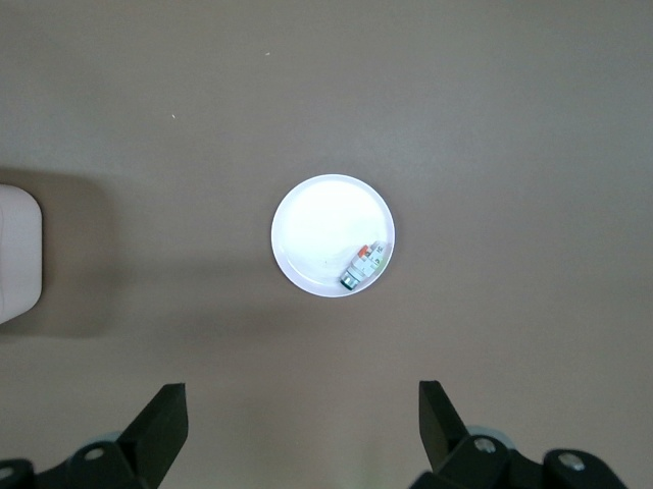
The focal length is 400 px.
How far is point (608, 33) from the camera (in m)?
0.574
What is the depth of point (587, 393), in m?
0.640
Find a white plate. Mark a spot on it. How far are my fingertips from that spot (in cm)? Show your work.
Where the fingertips would meet: pixel (302, 389), depth ≈ 16.4 cm
White plate: pixel (332, 214), depth ≈ 60.2 cm
Ahead = object depth - fingertip depth = 60.2 - 16.4 = 43.8 cm
Right of the fingertips ≈ 1.6 cm
Down from the fingertips ≈ -10.8 cm
Total distance = √(ahead² + right² + down²) = √(43.8² + 1.6² + (-10.8)²) = 45.1 cm
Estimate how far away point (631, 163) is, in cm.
59.7
